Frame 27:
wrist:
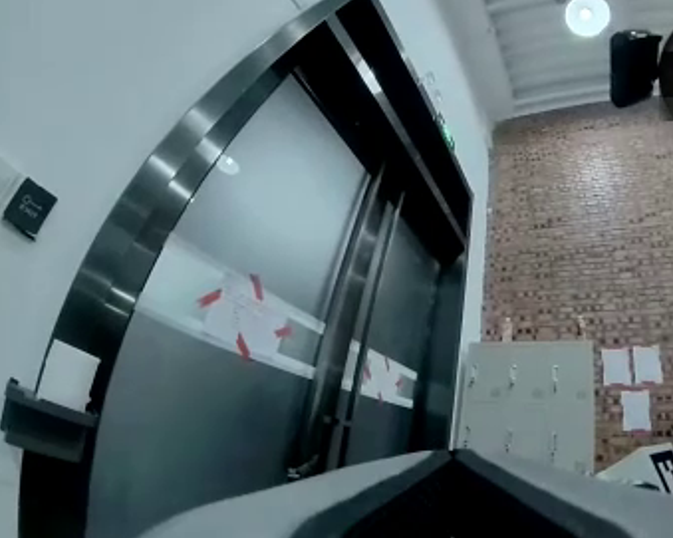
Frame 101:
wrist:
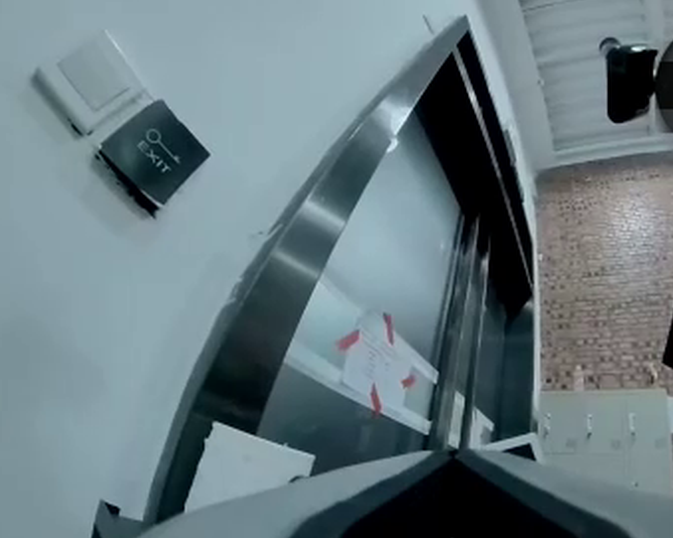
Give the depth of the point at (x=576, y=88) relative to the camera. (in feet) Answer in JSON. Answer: {"answer_ft": 10.3}
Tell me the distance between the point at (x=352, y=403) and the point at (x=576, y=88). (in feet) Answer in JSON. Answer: {"answer_ft": 16.7}
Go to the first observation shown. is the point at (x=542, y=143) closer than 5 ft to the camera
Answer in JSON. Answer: {"answer": false}
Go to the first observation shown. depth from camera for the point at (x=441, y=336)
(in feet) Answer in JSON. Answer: {"answer_ft": 6.7}
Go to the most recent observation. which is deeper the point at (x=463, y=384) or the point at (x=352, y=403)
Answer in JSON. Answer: {"answer": "point at (x=463, y=384)"}
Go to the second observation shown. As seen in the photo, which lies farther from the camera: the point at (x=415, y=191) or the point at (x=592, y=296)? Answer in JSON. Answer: {"answer": "point at (x=592, y=296)"}
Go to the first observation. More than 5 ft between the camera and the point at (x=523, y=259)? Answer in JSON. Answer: {"answer": true}
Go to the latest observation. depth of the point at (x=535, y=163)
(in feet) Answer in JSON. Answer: {"answer_ft": 12.7}
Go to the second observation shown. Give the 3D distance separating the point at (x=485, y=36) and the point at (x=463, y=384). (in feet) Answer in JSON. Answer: {"answer_ft": 12.3}
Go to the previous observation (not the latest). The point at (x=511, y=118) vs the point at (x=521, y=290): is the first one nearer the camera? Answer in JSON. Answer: {"answer": false}
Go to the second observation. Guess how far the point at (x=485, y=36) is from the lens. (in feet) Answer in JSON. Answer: {"answer_ft": 9.1}
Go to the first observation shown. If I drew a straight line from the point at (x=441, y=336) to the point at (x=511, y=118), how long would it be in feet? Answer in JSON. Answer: {"answer_ft": 12.7}
